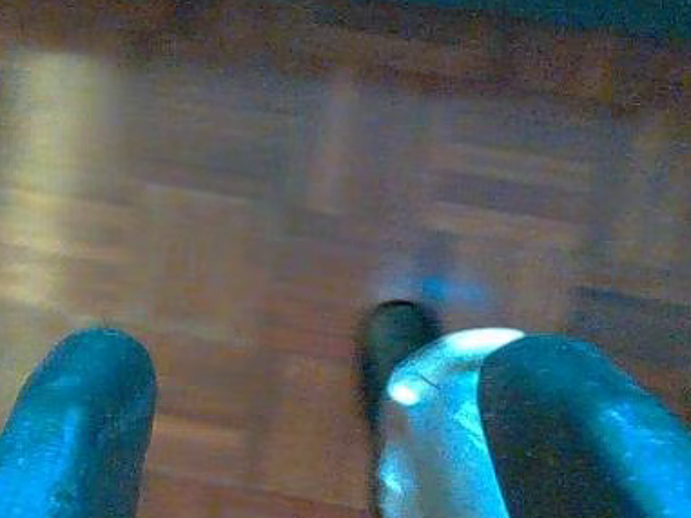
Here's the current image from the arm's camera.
depth at the spot at (525, 401) (inches) = 3.6
the spot at (44, 431) distance from lens (inches) = 2.6
lens-to-spot at (588, 513) distance (inches) = 2.9
the spot at (20, 274) distance to camera (inches) = 26.1
camera-to-spot at (318, 348) distance (inches) = 25.9
